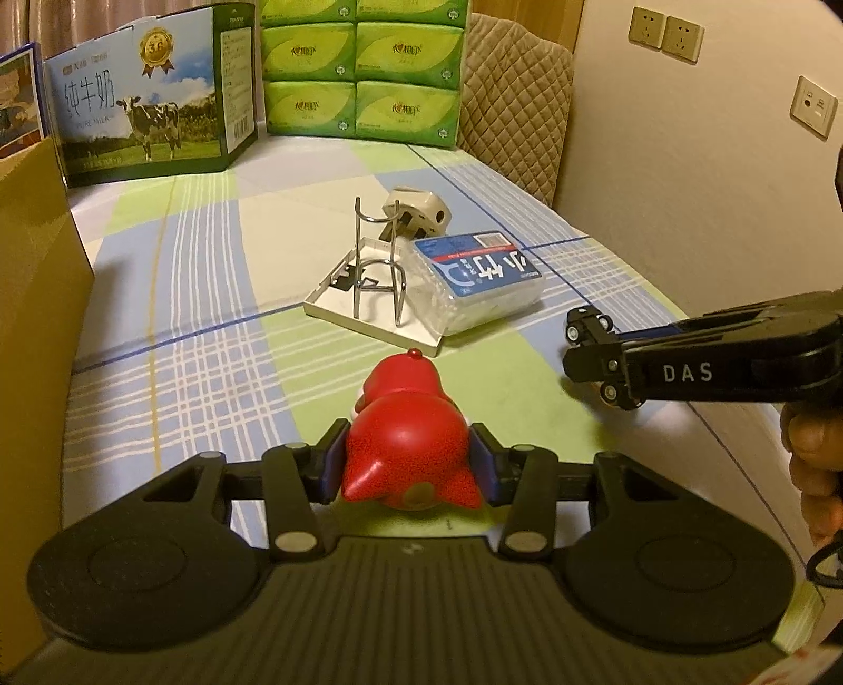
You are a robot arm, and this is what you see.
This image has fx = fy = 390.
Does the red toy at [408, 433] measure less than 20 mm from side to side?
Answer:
no
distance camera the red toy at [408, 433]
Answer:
122 mm
